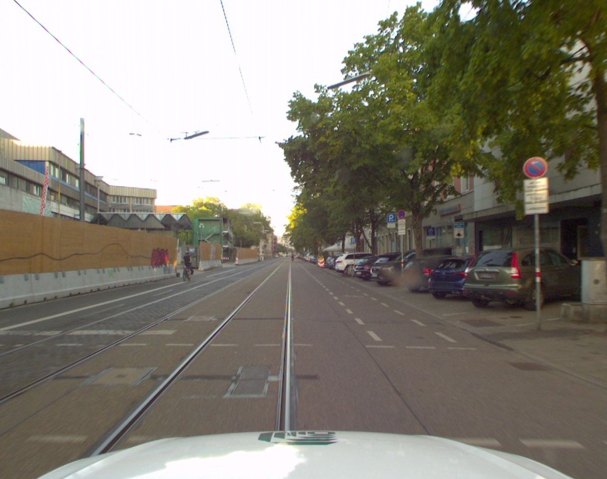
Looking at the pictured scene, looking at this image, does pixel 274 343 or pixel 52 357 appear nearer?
pixel 52 357

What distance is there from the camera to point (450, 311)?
13164 mm

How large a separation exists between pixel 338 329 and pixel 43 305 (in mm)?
10809

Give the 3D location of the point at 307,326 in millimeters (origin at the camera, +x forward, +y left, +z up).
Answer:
(10016, -65, -1851)

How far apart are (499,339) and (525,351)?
1.10 metres

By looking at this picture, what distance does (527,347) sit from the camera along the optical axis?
8090mm

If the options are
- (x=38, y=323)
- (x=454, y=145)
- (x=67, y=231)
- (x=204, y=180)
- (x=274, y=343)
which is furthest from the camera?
(x=204, y=180)

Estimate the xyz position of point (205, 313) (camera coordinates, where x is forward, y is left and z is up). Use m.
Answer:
(12.27, 2.60, -1.93)

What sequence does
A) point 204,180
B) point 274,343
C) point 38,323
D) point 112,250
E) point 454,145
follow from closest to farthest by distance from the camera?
point 274,343
point 38,323
point 454,145
point 112,250
point 204,180

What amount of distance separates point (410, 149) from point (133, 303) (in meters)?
12.6

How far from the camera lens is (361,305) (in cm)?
1477

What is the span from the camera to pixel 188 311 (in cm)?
1270

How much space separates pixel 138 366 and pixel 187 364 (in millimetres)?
661

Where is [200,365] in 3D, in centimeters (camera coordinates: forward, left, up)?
(649, 144, -174)

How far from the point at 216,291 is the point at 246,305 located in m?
5.60

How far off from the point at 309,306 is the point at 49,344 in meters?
7.41

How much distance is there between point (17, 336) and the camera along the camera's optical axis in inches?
353

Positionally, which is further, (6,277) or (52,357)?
(6,277)

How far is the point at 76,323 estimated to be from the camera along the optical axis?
10724 millimetres

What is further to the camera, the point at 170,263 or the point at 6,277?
the point at 170,263

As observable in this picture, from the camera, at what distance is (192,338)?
865 centimetres

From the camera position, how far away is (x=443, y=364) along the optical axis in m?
6.81

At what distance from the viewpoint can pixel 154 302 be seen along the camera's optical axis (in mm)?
15331
